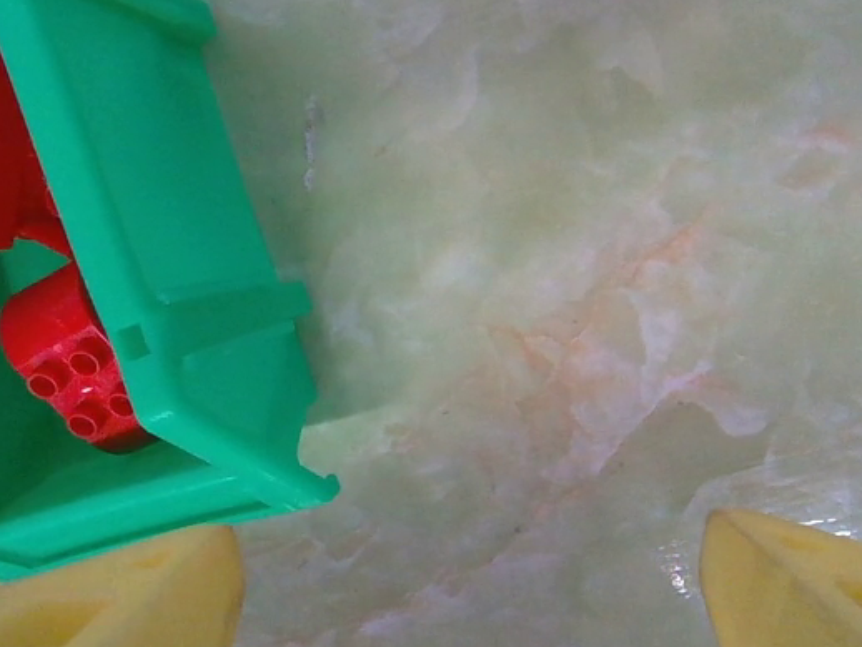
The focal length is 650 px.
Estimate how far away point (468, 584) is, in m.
0.20
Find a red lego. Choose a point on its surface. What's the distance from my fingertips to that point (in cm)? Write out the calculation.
Where the fingertips would meet: pixel (469, 547), depth ≈ 9.3 cm
Red lego: pixel (55, 341), depth ≈ 18.1 cm
Ahead = object depth - fingertip depth = 18.1 - 9.3 = 8.8 cm
Right of the fingertips ≈ -11.5 cm
Down from the fingertips ≈ -2.3 cm
Straight-line distance = sqrt(ahead^2 + right^2 + down^2) = sqrt(8.8^2 + (-11.5)^2 + (-2.3)^2) = 14.7 cm
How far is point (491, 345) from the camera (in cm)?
19.3
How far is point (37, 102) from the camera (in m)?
0.13
